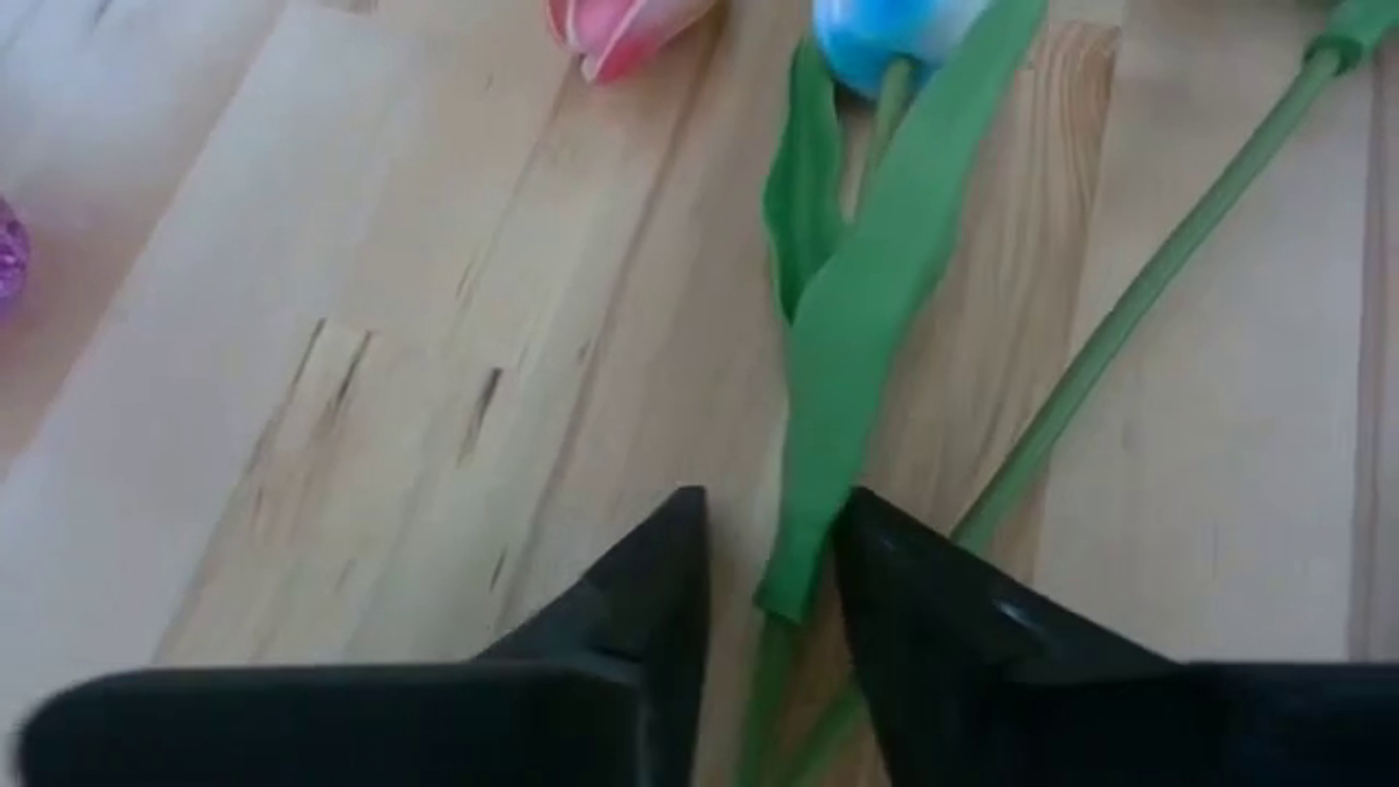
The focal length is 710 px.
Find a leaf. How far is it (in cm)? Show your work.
Pixel: (803, 217)
Edges: (767, 181), (839, 179)
Apparent span = sqrt((839 - 767)**2 + (181 - 179)**2) = 72 px
Real span ~ 1.3 cm
Depth = focal length * real span / apparent span = 710 * 1.3 / 72 = 12.8 cm
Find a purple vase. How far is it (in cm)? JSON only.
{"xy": [12, 230], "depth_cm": 13.8}
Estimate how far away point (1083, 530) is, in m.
0.109
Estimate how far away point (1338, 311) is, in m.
0.116
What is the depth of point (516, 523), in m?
0.117
